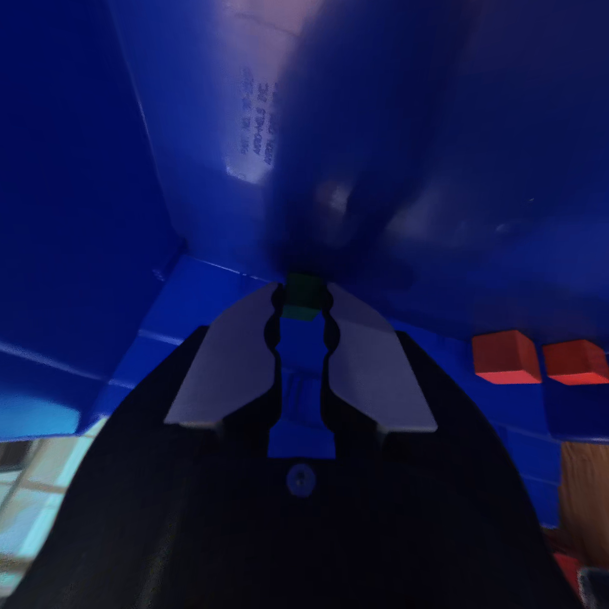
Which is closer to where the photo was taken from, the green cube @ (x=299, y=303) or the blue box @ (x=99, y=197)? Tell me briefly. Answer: That's the blue box.
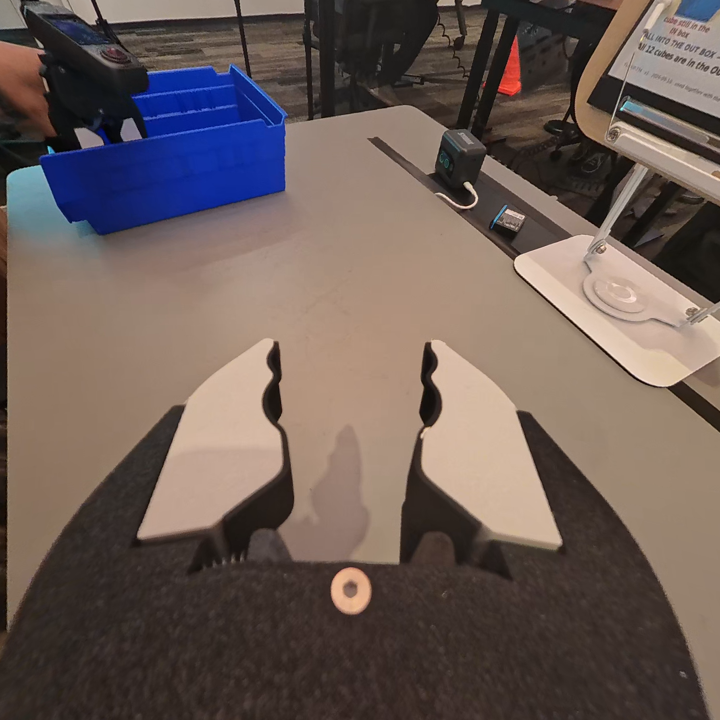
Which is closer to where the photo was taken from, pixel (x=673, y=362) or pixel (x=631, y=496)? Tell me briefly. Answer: That's pixel (x=631, y=496).
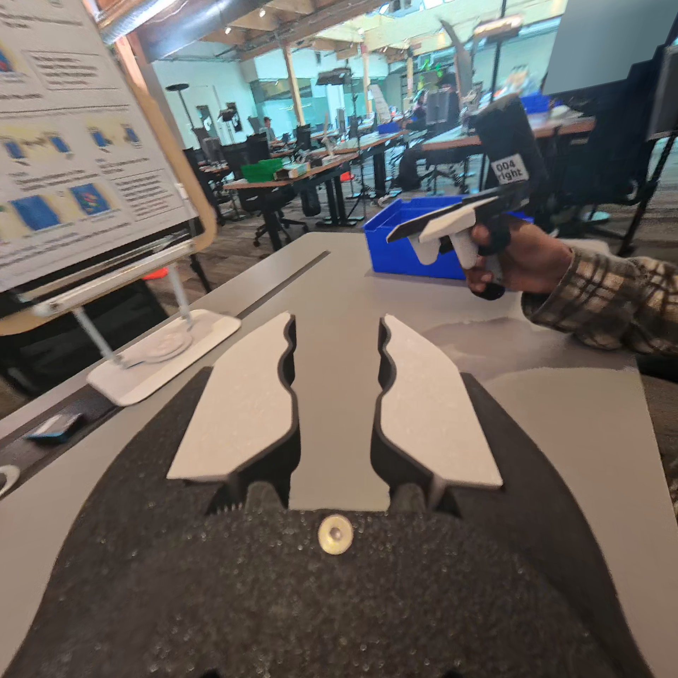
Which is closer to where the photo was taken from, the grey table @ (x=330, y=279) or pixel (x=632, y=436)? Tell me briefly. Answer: That's pixel (x=632, y=436).
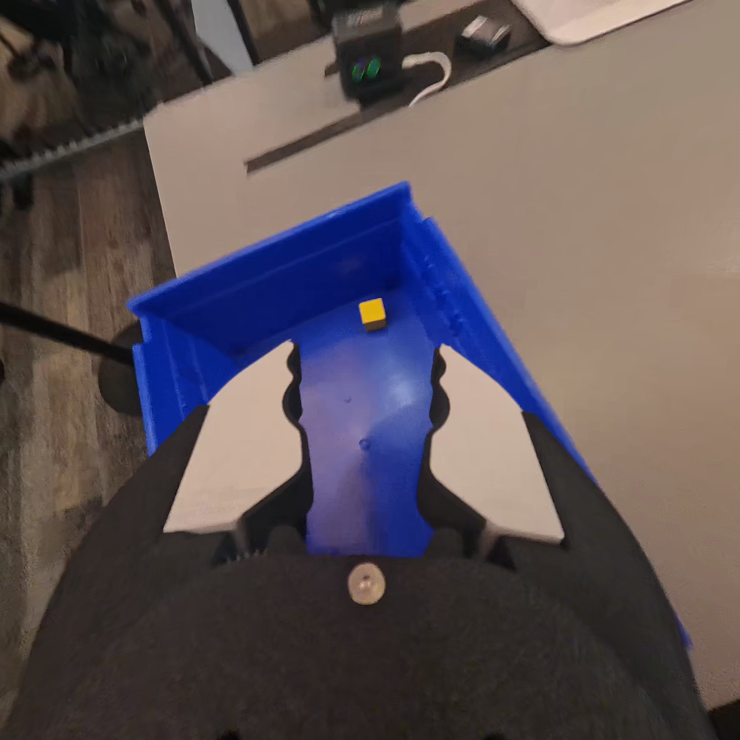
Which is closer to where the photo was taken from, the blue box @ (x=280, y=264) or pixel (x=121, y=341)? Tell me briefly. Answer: That's the blue box @ (x=280, y=264).
